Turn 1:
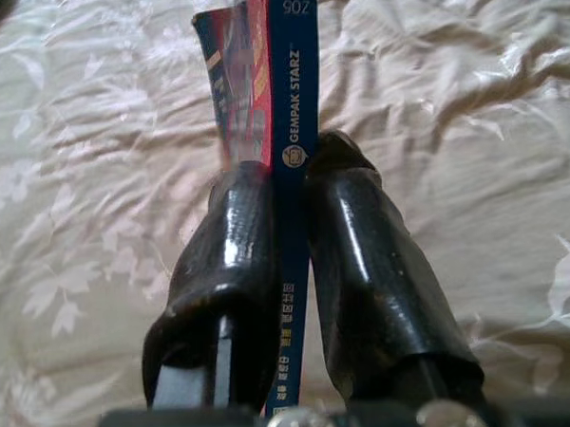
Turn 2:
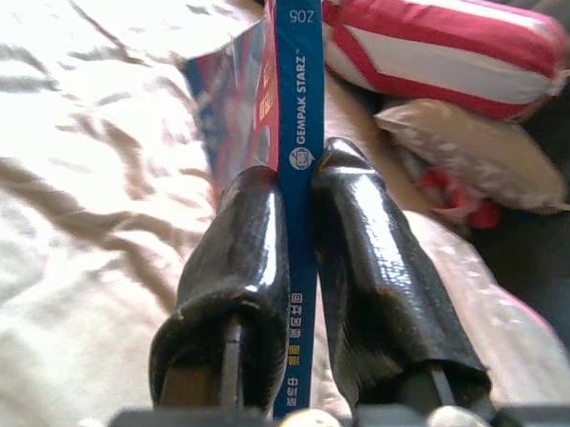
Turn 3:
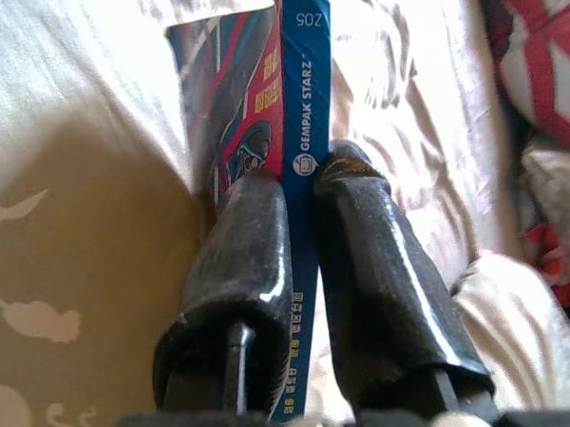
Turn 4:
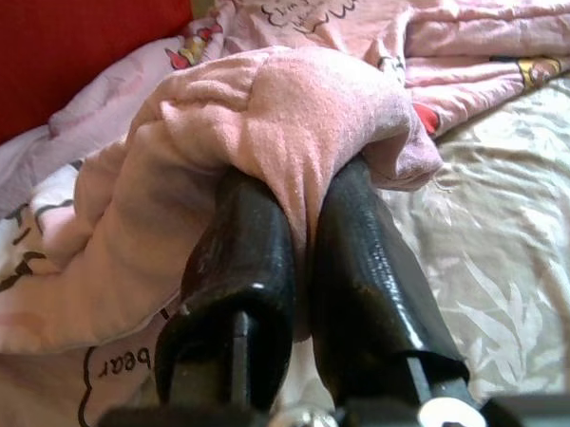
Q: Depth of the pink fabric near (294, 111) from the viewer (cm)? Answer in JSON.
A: {"answer_cm": 7.1}
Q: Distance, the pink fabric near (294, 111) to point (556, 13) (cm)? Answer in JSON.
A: {"answer_cm": 59.2}
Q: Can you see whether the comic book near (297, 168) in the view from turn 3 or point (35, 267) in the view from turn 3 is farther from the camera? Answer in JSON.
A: {"answer": "point (35, 267) in the view from turn 3"}
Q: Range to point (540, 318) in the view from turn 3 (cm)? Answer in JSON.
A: {"answer_cm": 48.7}
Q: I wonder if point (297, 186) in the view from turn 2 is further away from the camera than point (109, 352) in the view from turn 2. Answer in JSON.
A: {"answer": false}
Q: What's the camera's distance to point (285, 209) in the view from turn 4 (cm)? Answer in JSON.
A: {"answer_cm": 6.2}
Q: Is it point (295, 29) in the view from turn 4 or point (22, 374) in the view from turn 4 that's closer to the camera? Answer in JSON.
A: {"answer": "point (22, 374) in the view from turn 4"}
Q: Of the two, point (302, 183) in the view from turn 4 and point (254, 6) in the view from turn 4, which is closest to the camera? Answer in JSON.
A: {"answer": "point (302, 183) in the view from turn 4"}
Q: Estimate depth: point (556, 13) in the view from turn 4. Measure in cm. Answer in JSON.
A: {"answer_cm": 48.5}
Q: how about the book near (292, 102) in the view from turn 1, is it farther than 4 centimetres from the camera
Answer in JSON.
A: {"answer": true}
